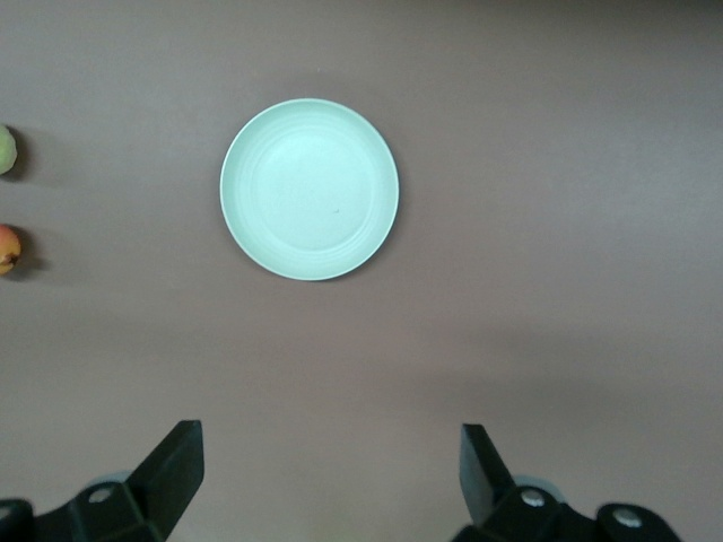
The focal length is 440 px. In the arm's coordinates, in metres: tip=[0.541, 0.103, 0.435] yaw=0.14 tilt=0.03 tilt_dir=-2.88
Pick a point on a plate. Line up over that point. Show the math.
Plate: at (310, 181)
Spot straight below the gripper: (362, 278)
Error right in the image ≈ -0.067 m
Error up in the image ≈ 0.130 m
Image right, in the arm's axes = (cos(yaw), sin(yaw)) = (cos(0.14), sin(0.14)) = (0.990, 0.140)
Image up, in the arm's axes = (-sin(yaw), cos(yaw)) = (-0.140, 0.990)
Move = error right × image right + error up × image up = -0.067 × (0.990, 0.140) + 0.130 × (-0.140, 0.990) = (-0.085, 0.119) m
Target = tip + move = (0.541, 0.103) + (-0.085, 0.119) = (0.456, 0.222) m
Distance to move = √((-0.085)² + 0.119²) = 0.146 m
Already lined up (within 0.02 m)? 0.146 ≥ 0.02, so no
